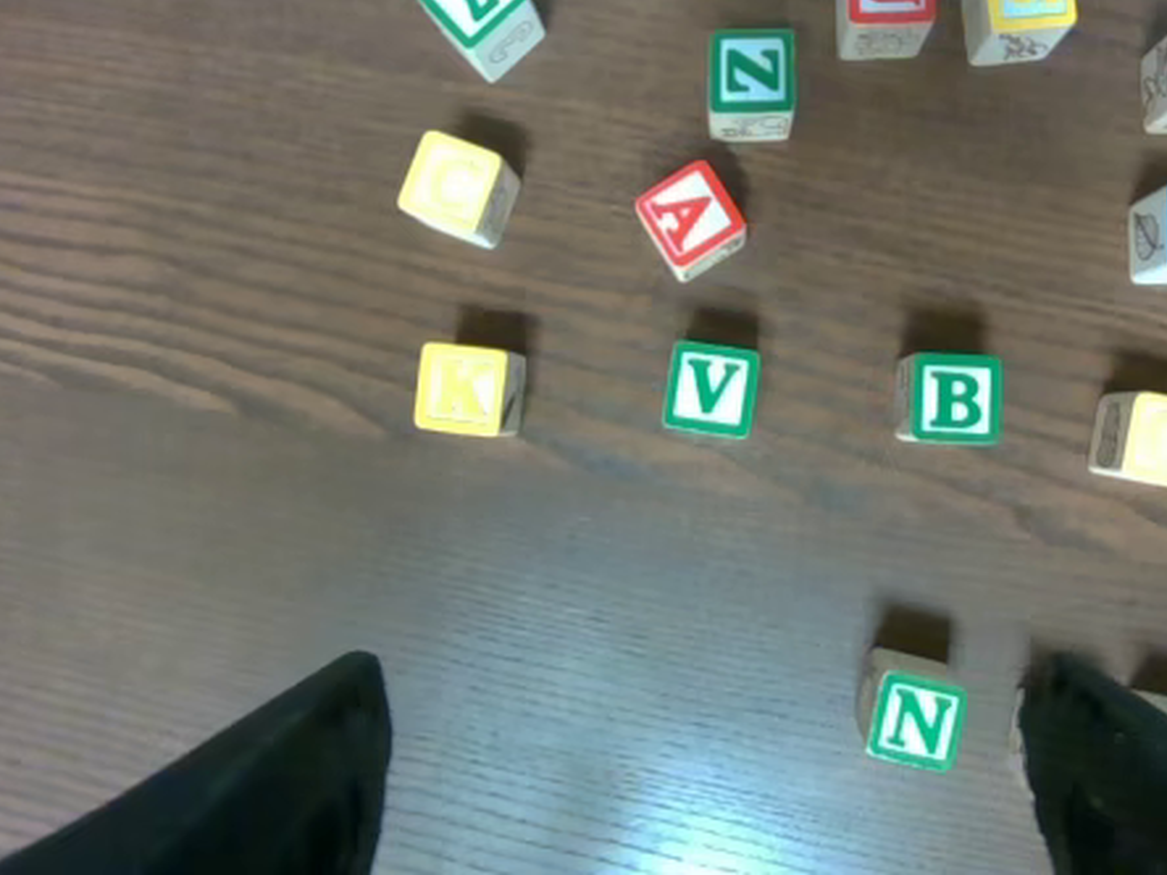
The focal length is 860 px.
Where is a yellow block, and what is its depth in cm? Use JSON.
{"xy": [463, 371], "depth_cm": 29.6}
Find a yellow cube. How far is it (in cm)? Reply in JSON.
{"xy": [1157, 429], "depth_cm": 28.8}
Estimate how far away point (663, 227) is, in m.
0.295
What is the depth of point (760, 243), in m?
0.324
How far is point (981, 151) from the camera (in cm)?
32.2
